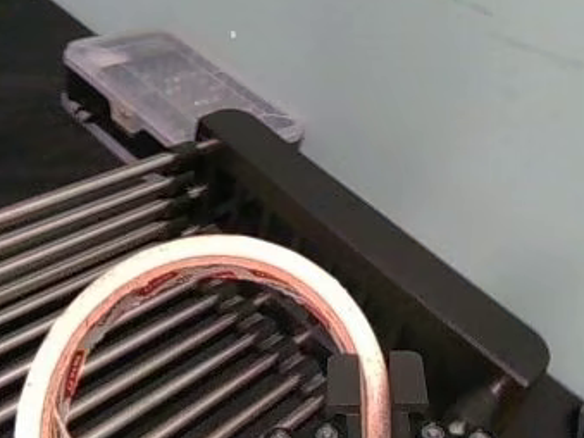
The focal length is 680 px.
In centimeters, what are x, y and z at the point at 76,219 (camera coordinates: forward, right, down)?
(34.0, -10.4, 0.0)

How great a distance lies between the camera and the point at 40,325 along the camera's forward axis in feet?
1.131

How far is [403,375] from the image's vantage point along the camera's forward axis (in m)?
0.165

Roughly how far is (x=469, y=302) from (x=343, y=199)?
83 mm

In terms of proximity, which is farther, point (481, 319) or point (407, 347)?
point (407, 347)

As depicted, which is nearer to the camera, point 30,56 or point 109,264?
point 109,264

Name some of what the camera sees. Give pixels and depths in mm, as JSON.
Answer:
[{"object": "white tape", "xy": [192, 252], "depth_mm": 187}]

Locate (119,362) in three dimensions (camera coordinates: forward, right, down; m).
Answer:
(0.344, -0.083, 0.069)

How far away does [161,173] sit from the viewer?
1.198ft

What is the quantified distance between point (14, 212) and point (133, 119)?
152 millimetres

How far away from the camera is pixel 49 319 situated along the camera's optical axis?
0.348 metres

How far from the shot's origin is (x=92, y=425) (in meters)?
0.317

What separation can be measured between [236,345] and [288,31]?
0.213 metres

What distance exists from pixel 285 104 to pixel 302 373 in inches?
7.99

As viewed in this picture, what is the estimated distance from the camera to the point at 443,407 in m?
0.308

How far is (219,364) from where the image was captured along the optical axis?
1.137 ft

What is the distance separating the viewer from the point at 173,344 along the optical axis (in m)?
0.349

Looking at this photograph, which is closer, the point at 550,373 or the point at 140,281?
the point at 140,281
